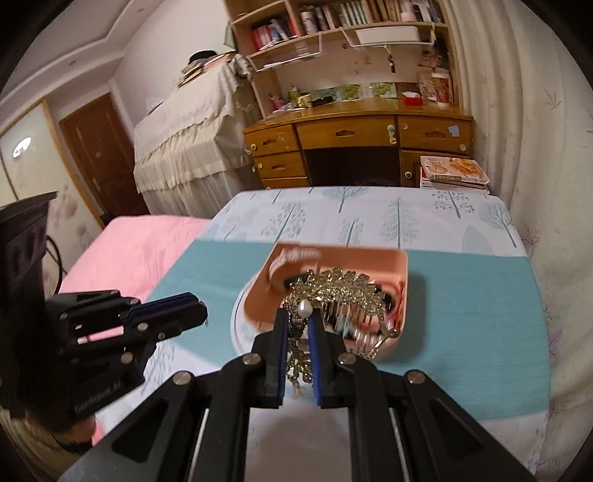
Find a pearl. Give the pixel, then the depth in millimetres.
(304, 308), 117 mm
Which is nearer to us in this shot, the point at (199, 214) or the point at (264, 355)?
the point at (264, 355)
